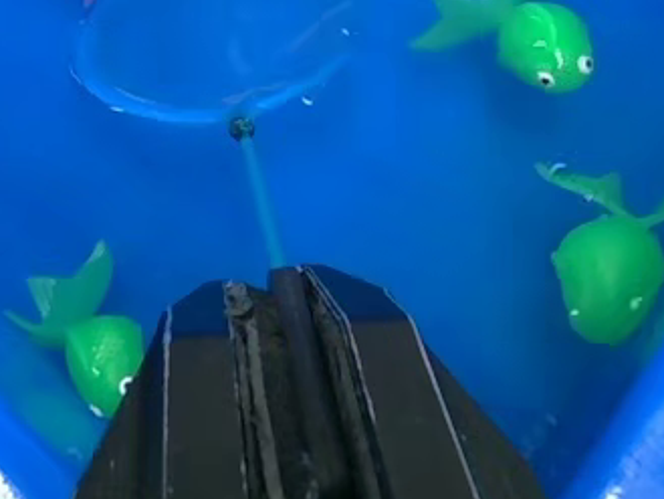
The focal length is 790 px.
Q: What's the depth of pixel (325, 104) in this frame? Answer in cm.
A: 18 centimetres
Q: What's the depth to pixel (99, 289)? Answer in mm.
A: 172 millimetres
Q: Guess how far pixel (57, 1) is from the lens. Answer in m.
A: 0.21 metres
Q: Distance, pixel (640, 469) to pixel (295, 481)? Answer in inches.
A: 2 inches
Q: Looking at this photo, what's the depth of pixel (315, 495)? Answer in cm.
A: 6 centimetres
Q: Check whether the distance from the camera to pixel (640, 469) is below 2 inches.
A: nope
